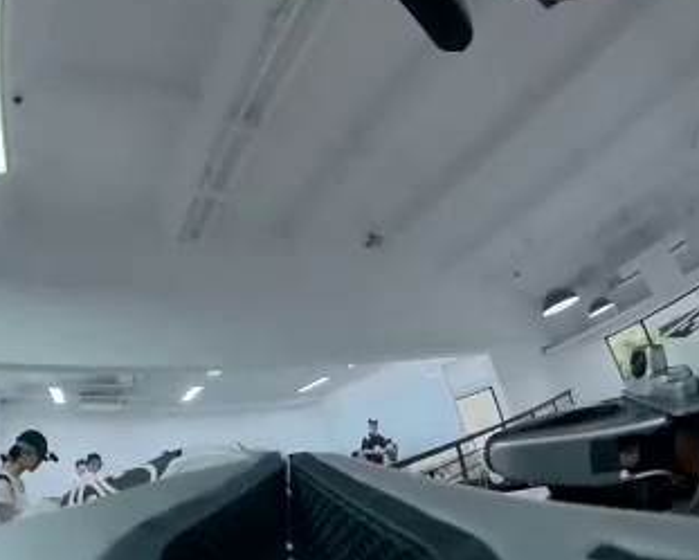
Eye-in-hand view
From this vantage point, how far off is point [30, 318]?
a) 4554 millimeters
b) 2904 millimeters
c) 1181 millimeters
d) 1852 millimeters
d)
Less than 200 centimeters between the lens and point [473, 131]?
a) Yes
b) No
b)
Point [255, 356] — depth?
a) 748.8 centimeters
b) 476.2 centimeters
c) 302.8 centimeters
c)
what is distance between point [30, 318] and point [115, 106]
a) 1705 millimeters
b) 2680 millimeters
a)
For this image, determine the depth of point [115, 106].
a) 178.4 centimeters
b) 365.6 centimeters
a)
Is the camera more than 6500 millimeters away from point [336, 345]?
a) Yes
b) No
b)
